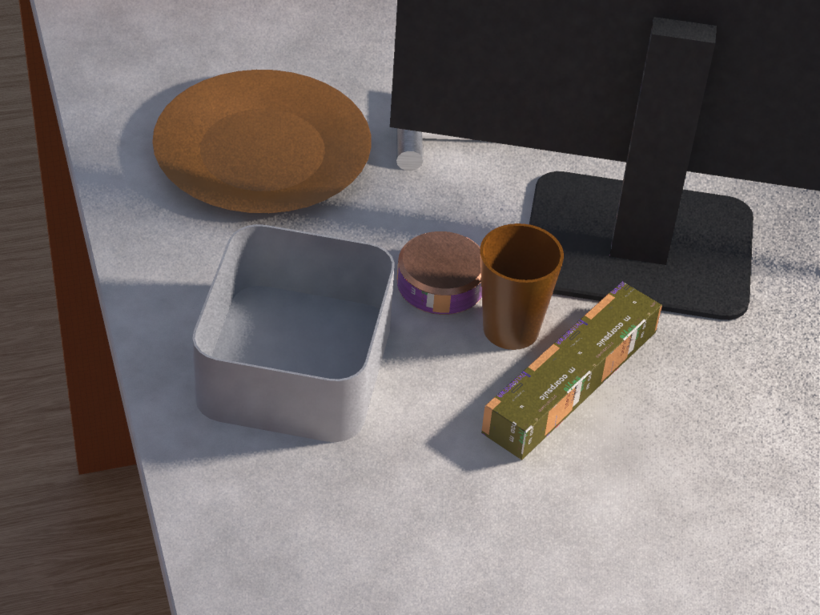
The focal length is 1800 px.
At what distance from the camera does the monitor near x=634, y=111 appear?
About 165 cm

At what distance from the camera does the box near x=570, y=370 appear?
About 160 cm

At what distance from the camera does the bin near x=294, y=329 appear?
About 167 cm

